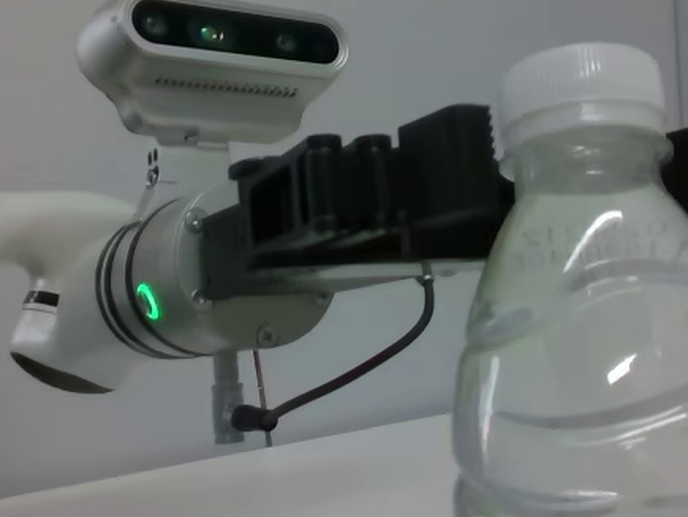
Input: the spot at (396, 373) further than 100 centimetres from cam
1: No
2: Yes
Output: 1
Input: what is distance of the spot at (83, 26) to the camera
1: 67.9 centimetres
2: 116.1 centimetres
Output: 1
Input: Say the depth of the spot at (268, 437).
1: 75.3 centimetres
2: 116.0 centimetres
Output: 1
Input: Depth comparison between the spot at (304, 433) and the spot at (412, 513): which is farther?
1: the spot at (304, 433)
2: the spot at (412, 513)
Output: 1
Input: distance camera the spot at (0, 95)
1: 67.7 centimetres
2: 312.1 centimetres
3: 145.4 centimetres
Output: 1
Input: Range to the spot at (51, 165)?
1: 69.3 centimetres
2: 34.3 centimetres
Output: 1
